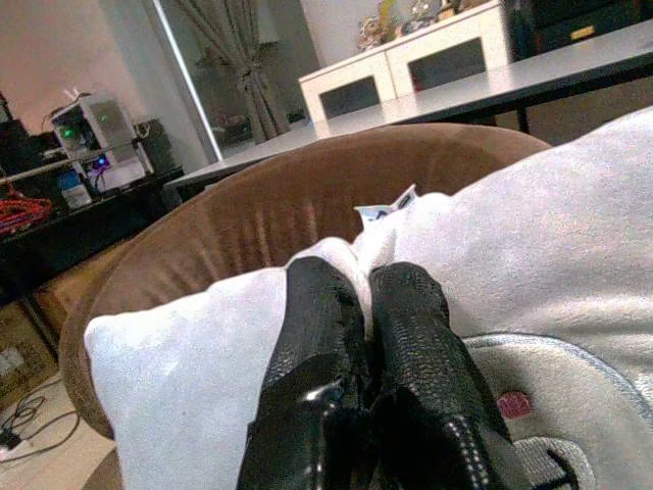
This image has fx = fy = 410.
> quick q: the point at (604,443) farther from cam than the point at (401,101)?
no
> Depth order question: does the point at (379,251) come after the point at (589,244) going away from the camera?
yes
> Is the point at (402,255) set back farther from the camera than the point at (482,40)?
no
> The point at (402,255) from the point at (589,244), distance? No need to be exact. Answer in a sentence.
Going straight from the point at (402,255) to the point at (589,244) covers 48 millimeters.
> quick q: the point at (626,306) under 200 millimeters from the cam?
yes
